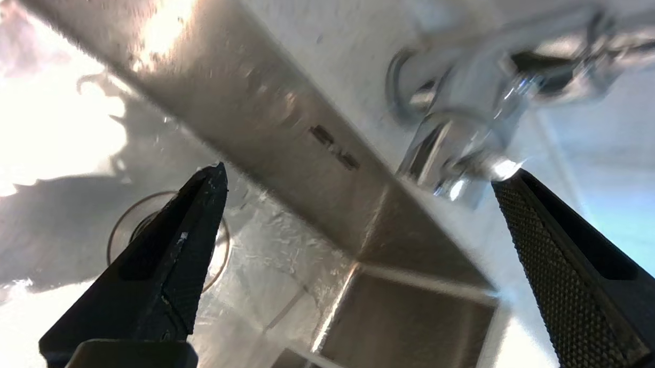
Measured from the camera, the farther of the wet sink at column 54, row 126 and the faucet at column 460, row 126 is the wet sink.
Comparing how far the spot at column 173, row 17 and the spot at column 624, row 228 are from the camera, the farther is the spot at column 624, row 228.
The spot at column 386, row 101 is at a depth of 24.0 cm.
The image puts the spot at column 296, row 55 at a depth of 20.4 cm.
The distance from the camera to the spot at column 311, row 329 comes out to 46.9 cm.
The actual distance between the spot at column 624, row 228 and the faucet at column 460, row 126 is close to 30.6 cm.
